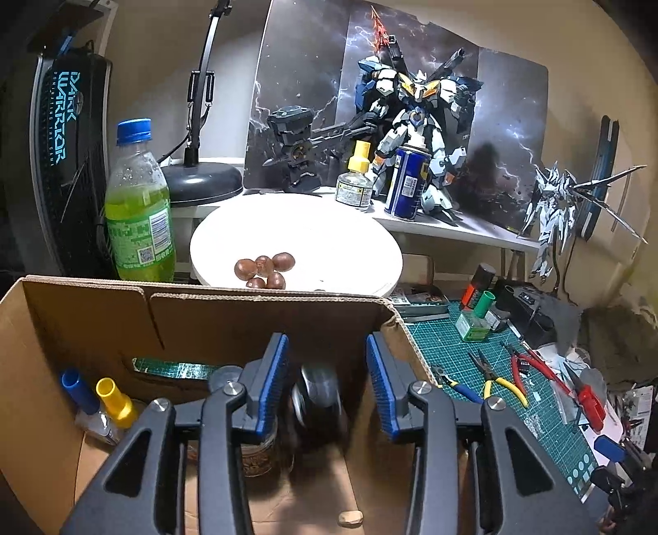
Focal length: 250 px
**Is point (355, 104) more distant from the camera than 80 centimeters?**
nope

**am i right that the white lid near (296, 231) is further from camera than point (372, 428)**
yep

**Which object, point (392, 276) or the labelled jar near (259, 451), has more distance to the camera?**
point (392, 276)

